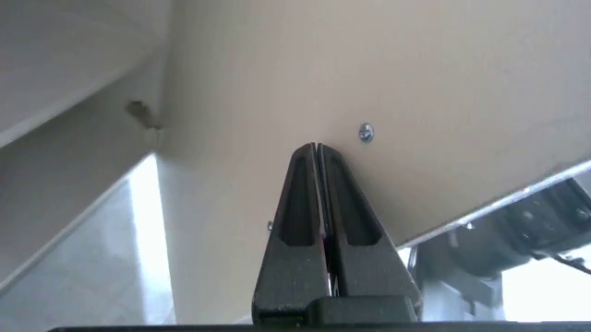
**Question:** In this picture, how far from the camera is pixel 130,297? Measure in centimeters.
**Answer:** Looks like 61.2 cm.

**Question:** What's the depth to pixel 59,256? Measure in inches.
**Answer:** 23.3 in or so.

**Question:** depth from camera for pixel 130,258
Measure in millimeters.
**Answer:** It's 646 mm away.

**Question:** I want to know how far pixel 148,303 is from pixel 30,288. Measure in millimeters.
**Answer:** I'd say 204 mm.

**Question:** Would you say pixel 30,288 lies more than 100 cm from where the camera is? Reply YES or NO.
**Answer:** NO.

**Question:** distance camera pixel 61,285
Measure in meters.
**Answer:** Maybe 0.573 m.

